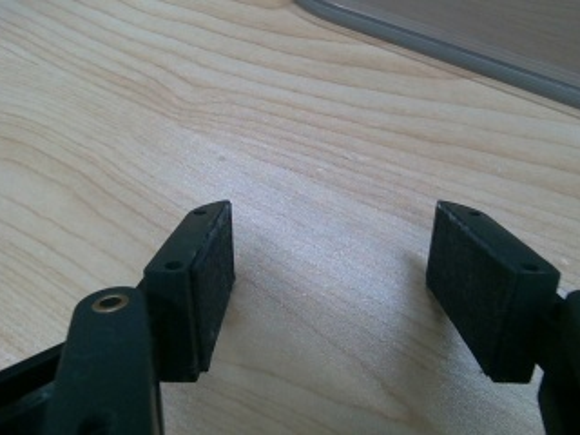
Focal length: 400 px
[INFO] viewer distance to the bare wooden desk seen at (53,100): 14.4 centimetres
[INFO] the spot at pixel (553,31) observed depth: 15.3 centimetres
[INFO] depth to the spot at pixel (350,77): 14.6 centimetres
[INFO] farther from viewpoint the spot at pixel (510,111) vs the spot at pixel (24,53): the spot at pixel (24,53)
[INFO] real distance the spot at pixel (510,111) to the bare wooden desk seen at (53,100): 16.3 centimetres
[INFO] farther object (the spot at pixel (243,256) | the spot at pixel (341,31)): the spot at pixel (341,31)
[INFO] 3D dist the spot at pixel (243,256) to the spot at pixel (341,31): 10.4 centimetres
